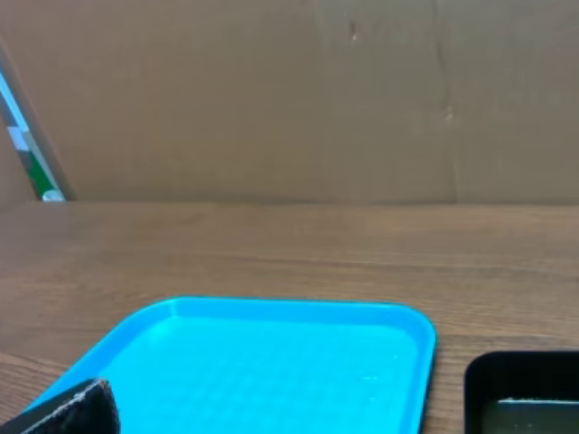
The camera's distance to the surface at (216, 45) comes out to 27.4 inches.
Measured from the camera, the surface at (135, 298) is 22.6 inches away.
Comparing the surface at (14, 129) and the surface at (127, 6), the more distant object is the surface at (14, 129).
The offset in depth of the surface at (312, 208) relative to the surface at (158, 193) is -7.3 inches.
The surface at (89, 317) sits 22.0 inches from the camera.
